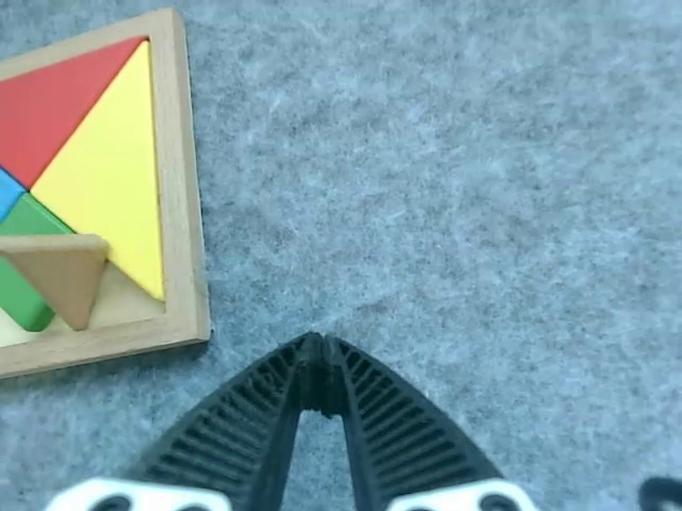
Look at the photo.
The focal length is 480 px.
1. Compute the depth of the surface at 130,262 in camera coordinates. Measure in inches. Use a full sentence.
Judging by eye, the surface at 130,262 is 6.0 in from the camera.
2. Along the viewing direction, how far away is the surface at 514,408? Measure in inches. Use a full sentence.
Judging by eye, the surface at 514,408 is 5.1 in from the camera.
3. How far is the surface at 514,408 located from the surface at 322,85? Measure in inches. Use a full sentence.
distance from the surface at 514,408 to the surface at 322,85 is roughly 4.6 in
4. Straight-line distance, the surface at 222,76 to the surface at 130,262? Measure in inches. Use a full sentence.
Measured in 3D, the distance from the surface at 222,76 to the surface at 130,262 is 2.9 in.
